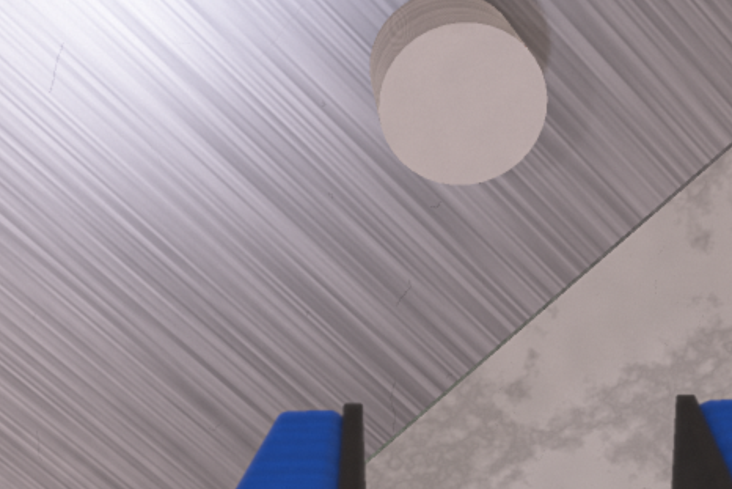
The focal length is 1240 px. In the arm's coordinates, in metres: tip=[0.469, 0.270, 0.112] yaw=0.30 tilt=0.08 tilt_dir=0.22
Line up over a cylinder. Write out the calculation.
Cylinder: at (456, 88)
Spot straight below the gripper: (400, 79)
Gap right in the image ~ 0.011 m
Gap up in the image ~ -0.002 m
Image right, in the arm's axes = (cos(yaw), sin(yaw)) = (cos(0.30), sin(0.30)) = (0.955, 0.296)
Image up, in the arm's axes = (-sin(yaw), cos(yaw)) = (-0.296, 0.955)
Move = gap right * image right + gap up * image up = 0.011 * (0.955, 0.296) + (-0.002) * (-0.296, 0.955) = (0.011, 0.001) m
New position = tip + move = (0.469, 0.270) + (0.011, 0.001) = (0.480, 0.271) m
Length of the move = sqrt(0.011**2 + 0.001**2) = 0.011 m
Lined up before the move (within 0.02 m)? 0.011 < 0.02, so yes
